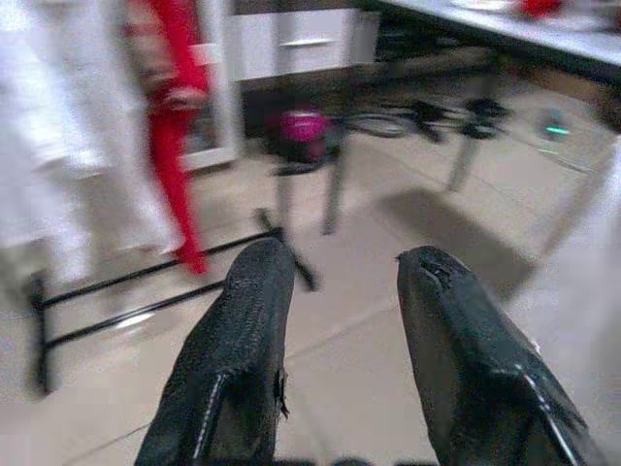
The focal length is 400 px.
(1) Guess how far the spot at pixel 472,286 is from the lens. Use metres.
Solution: 0.071 m
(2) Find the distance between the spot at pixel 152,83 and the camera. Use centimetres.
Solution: 64.8 cm
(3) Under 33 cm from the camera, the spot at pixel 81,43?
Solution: no
